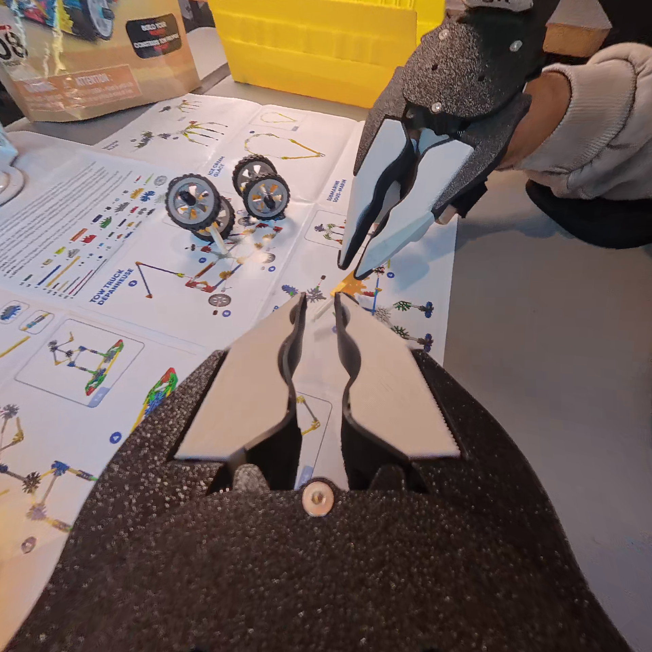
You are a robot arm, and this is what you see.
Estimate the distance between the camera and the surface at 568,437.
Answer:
0.177m
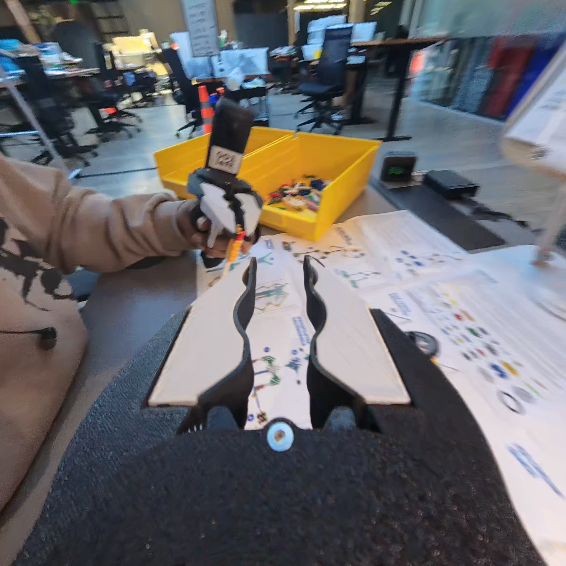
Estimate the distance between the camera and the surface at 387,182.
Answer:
0.605m
